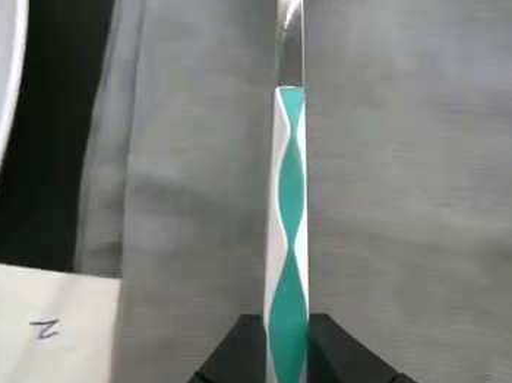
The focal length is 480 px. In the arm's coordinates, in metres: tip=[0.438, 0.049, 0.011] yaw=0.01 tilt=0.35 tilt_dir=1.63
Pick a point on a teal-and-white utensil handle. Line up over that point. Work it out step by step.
Teal-and-white utensil handle: at (287, 218)
Going straight down, the gripper lands at: (291, 333)
Offset right in the image ≈ -0.002 m
Offset up in the image ≈ 0.028 m
Image right, in the arm's axes = (cos(yaw), sin(yaw)) = (cos(0.01), sin(0.01)) = (1.000, 0.010)
Image up, in the arm's axes = (-sin(yaw), cos(yaw)) = (-0.010, 1.000)
Move = offset right · image right + offset up · image up = -0.002 · (1.000, 0.010) + 0.028 · (-0.010, 1.000) = (-0.002, 0.028) m
Goal = tip + move = (0.438, 0.049) + (-0.002, 0.028) = (0.436, 0.077) m
Distance to move = √((-0.002)² + 0.028²) = 0.028 m
Lined up before the move (within 0.02 m)? 0.028 ≥ 0.02, so no
